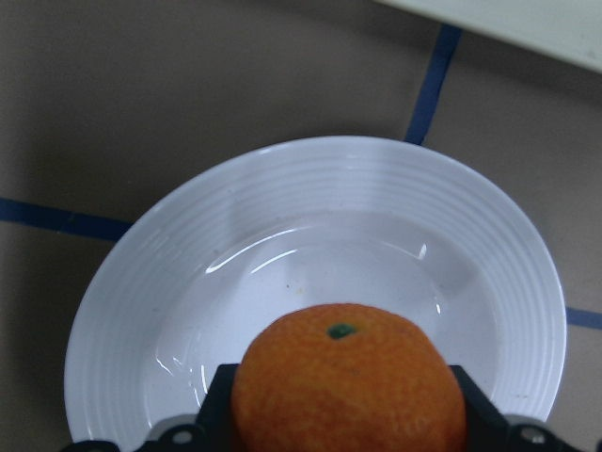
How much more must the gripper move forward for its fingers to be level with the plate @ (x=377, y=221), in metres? ~0.035 metres.
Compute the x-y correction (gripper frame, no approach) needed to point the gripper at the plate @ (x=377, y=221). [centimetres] 1.9 centimetres right and 5.7 centimetres up.
